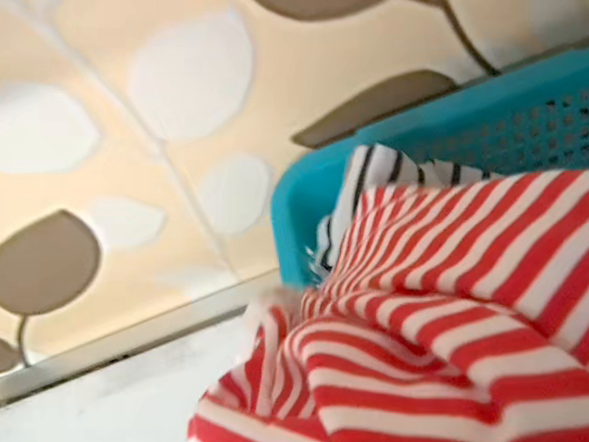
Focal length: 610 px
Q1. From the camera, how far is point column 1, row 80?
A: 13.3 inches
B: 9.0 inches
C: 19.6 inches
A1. A: 13.3 inches

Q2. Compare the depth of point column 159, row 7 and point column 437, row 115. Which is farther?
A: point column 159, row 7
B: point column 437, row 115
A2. B: point column 437, row 115

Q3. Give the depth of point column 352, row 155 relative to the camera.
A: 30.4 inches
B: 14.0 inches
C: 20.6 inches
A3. B: 14.0 inches

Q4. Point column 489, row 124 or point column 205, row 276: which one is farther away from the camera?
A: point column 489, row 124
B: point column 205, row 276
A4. B: point column 205, row 276

